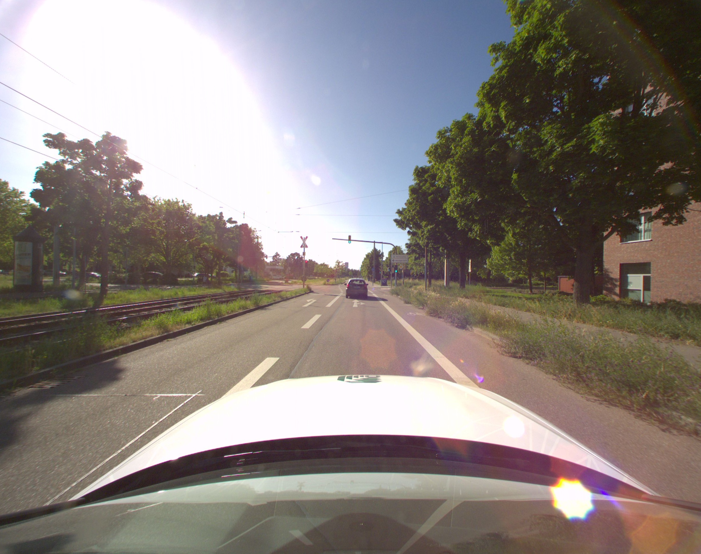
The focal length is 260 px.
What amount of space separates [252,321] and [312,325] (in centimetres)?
228

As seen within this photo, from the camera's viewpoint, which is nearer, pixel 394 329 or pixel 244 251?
pixel 394 329

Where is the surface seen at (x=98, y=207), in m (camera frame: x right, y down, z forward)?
(-14.25, -3.72, 14.55)

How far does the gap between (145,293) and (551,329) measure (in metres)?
22.5

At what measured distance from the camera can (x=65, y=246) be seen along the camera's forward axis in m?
26.6

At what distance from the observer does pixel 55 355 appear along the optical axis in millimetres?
4425

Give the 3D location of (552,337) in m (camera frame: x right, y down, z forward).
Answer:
(3.51, 1.10, 4.68)

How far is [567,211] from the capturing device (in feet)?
24.9

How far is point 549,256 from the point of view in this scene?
28284 millimetres

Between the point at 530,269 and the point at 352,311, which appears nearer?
the point at 352,311

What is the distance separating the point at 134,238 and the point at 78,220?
12.4 ft

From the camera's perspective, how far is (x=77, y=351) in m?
4.81

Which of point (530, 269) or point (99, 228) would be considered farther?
point (530, 269)

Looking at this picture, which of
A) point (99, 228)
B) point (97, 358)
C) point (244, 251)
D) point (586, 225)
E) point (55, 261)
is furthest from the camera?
point (244, 251)

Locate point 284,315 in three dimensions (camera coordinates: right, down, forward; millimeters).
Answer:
(-2901, 1600, 10654)

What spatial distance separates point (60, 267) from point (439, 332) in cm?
3531

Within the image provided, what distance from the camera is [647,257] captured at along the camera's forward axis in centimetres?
1959

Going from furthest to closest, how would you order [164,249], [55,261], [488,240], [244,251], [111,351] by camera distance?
[244,251], [164,249], [55,261], [488,240], [111,351]

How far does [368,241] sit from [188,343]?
2365cm

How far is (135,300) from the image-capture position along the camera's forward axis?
15.5m

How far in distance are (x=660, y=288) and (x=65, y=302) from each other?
118ft

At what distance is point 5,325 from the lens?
28.5 ft

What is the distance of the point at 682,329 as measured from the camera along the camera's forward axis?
628 cm
